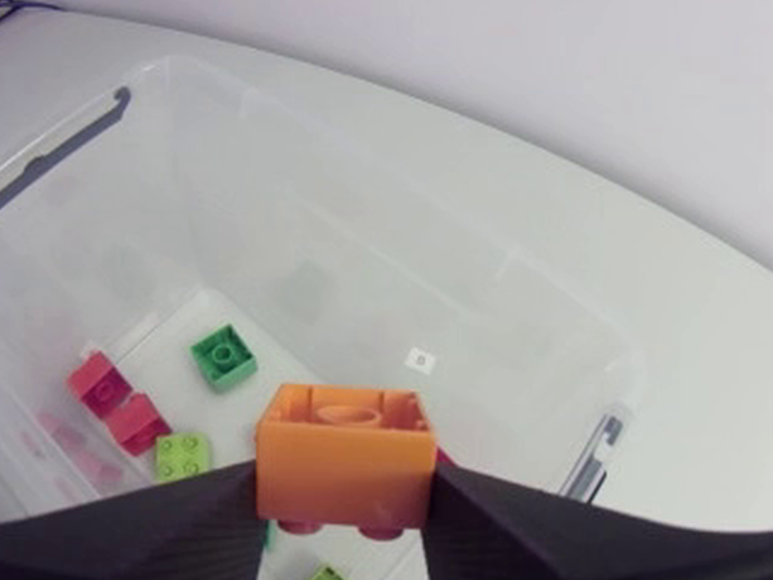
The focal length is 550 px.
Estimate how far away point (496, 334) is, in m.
0.228
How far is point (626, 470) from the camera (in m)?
0.337
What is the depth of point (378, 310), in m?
0.274
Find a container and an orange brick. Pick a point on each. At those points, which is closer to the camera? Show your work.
Container: pixel (35, 163), depth: about 23.2 cm
Orange brick: pixel (346, 453), depth: about 9.1 cm
Depths: 9.1 < 23.2
Closer to the camera: orange brick
